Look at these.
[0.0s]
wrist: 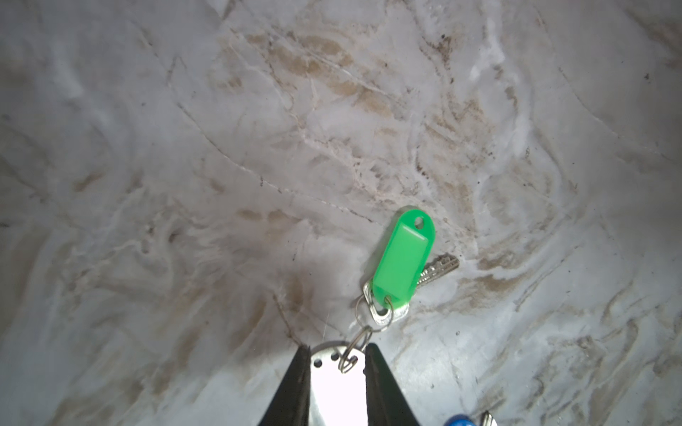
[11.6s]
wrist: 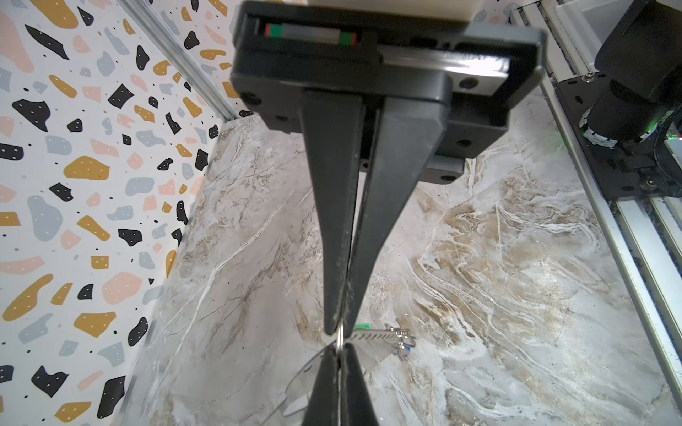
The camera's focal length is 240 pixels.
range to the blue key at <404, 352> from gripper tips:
24.6 centimeters.
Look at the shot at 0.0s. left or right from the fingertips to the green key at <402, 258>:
Right.
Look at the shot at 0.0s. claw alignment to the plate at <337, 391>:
Right: 0.2 centimeters / down: 3.5 centimeters.
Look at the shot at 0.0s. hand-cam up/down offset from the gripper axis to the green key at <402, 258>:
Up: 2.1 centimeters.
